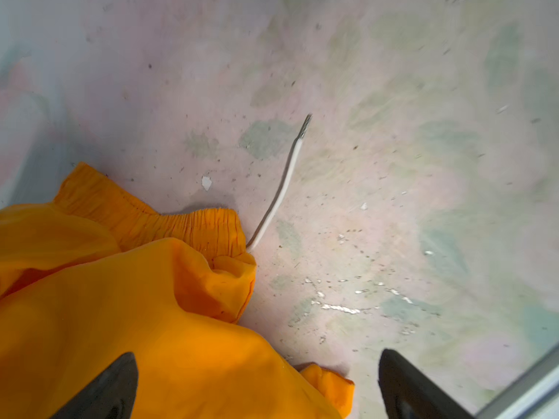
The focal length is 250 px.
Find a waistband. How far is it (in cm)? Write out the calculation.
Position in the image: (158, 219)
Endpoints: (58, 192), (245, 251)
Size in pixels = sqrt((245 - 58)^2 + (251 - 192)^2) = 196 px
True size: about 17.2 cm
Distance = focal length * true size / size in pixels = 250 * 17.2 / 196 = 21.9 cm
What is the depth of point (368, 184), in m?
0.205
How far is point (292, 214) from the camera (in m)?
0.217
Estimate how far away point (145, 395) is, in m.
0.142
